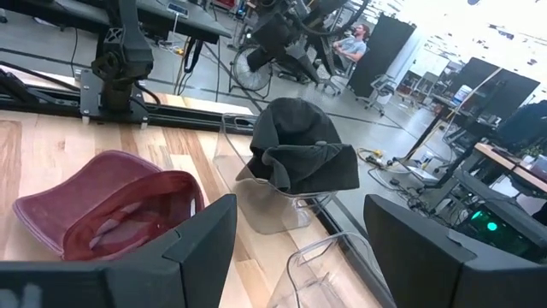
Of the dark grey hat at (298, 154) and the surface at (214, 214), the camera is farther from the dark grey hat at (298, 154).
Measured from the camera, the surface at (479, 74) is 2932 mm away.
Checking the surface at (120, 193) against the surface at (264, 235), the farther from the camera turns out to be the surface at (264, 235).
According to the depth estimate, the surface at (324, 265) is 491 mm from the camera.
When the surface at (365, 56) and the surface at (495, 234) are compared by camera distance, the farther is the surface at (365, 56).
